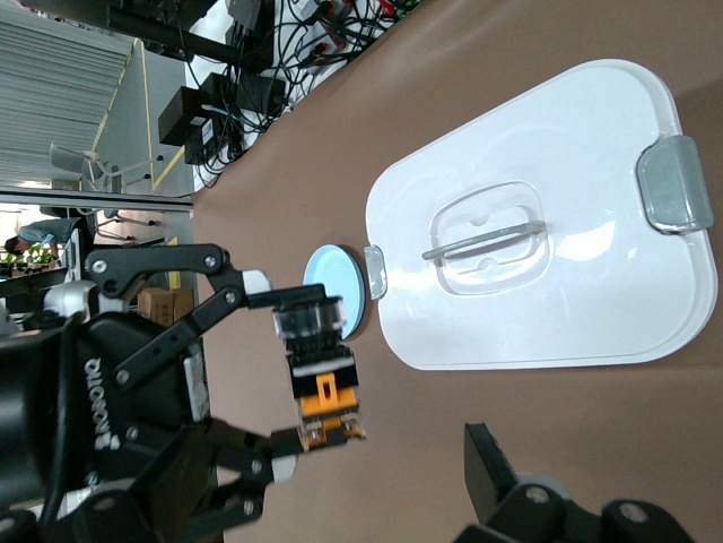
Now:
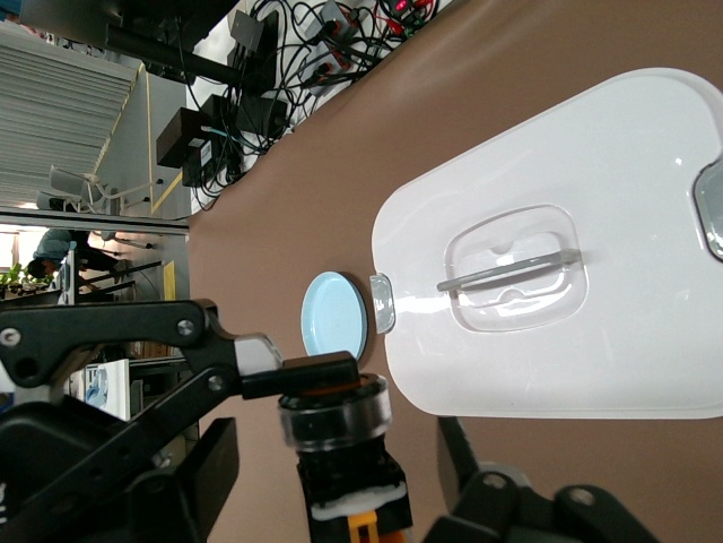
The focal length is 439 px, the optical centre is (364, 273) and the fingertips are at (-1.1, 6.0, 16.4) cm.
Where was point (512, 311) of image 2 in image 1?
[488, 276]
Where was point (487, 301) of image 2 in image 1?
[467, 268]
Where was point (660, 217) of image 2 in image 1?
[610, 192]
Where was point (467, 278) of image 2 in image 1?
[449, 247]
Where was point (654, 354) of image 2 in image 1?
[603, 310]
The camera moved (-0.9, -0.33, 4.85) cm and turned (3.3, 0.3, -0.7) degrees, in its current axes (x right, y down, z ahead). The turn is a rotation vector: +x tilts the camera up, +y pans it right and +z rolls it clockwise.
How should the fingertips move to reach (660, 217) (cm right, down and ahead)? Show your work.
In image 1: (610, 192)
Lens distortion: small
Without the rotation = (610, 192) rotated by (-3.3, -0.3, 0.7) degrees = (606, 221)
Parallax in x = 606 - 660 = -54 px
Pixels from centre = 606 - 364 = 242 px
Depth = (focal length · move right - pixels from centre · move ahead) / parallax = (439 · (-0.9) - 242 · 4.85) / (-54) = (-395.1 - 1173.7) / (-54) = -1568.8 / (-54) = 29.1 cm
Right of the camera ≈ 19.8 cm
Down from the camera ≈ -3.7 cm
From the fingertips = (right, down, depth) - fingertips = (19.8, -3.7, 29.1) - (-1.1, 6.0, 16.4) = (20.9, -9.7, 12.7) cm
If I closed now, would that point be between the fingertips? no
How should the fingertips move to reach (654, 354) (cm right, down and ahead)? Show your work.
In image 1: (603, 310)
Lens distortion: small
Without the rotation = (603, 310) rotated by (-3.3, -0.3, 0.7) degrees = (601, 338)
Parallax in x = 601 - 654 = -53 px
Pixels from centre = 601 - 364 = 237 px
Depth = (focal length · move right - pixels from centre · move ahead) / parallax = (439 · (-0.9) - 237 · 4.85) / (-53) = (-395.1 - 1149.45) / (-53) = -1544.55 / (-53) = 29.1 cm
Right of the camera ≈ 19.5 cm
Down from the camera ≈ 5.5 cm
From the fingertips = (right, down, depth) - fingertips = (19.5, 5.5, 29.1) - (-1.1, 6.0, 16.4) = (20.6, -0.5, 12.7) cm
If I closed now, would that point be between the fingertips? no
